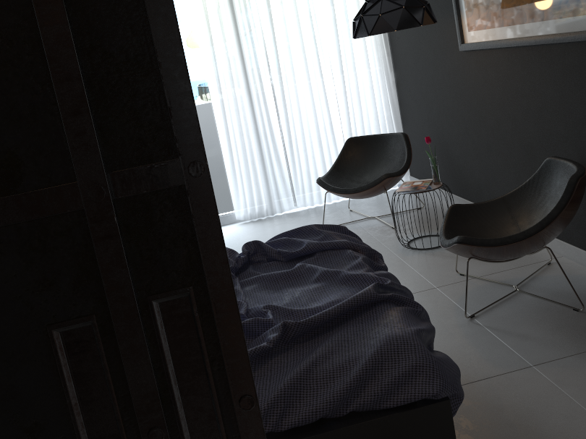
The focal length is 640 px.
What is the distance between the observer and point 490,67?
441 cm

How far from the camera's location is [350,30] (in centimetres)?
619

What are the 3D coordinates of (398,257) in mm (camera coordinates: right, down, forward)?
(756, 271, 4615)

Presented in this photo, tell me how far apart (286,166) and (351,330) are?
4.04 metres

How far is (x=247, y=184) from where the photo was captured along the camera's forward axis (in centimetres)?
634

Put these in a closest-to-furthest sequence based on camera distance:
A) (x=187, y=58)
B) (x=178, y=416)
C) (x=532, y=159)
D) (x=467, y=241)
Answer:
1. (x=178, y=416)
2. (x=467, y=241)
3. (x=532, y=159)
4. (x=187, y=58)

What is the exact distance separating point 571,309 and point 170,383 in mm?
2992

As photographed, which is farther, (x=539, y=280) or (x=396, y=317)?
(x=539, y=280)

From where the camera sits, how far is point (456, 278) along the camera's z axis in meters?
4.07

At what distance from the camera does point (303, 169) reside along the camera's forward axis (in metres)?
6.42

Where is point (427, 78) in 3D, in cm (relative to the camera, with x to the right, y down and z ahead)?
(118, -124, 555)

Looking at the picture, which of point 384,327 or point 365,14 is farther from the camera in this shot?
point 365,14

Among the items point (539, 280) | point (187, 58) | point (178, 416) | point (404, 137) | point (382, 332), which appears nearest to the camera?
point (178, 416)

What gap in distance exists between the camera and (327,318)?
2458mm

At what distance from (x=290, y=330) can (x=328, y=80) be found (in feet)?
13.8

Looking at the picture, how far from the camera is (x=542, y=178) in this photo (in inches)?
149

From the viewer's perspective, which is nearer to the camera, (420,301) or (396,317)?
(396,317)

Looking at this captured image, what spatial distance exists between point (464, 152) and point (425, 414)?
3326 mm

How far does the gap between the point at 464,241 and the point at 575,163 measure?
0.80 m

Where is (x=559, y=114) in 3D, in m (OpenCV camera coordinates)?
(1.56, -0.62, 3.75)

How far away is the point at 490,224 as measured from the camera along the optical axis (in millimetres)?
3885

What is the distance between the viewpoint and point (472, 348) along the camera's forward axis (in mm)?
3188

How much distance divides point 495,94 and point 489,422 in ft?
8.37
